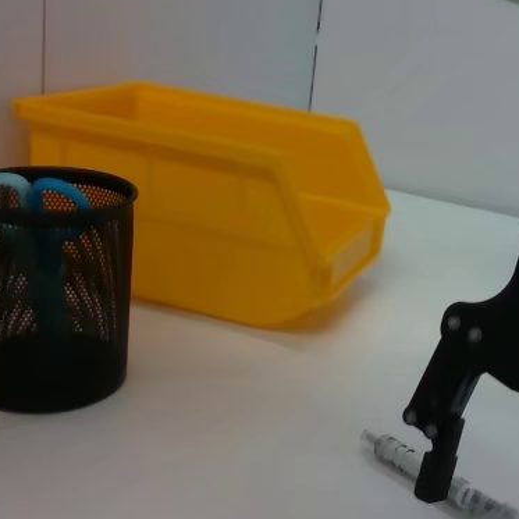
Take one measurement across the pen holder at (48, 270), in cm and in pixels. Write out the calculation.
Real size ≈ 13.0 cm
Opposite edges: (48, 167), (48, 412)
Size in the image = 412 - 167 = 245 px
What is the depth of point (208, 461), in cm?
39.5
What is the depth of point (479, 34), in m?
0.87
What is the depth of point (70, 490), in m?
0.36
